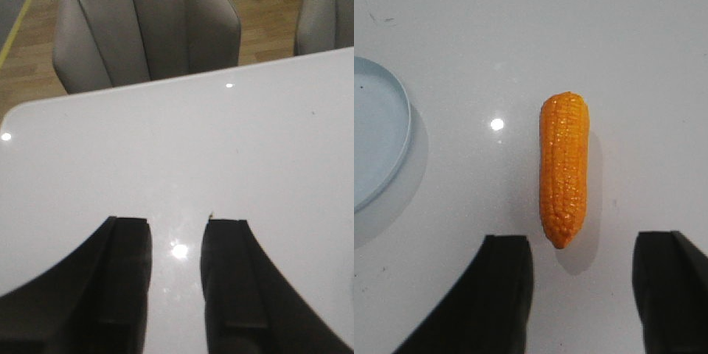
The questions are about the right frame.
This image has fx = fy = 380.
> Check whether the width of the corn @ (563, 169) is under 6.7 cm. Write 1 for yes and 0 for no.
1
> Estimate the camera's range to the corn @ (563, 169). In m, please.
The corn @ (563, 169) sits about 0.309 m away.
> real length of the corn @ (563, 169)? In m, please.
About 0.134 m, I think.
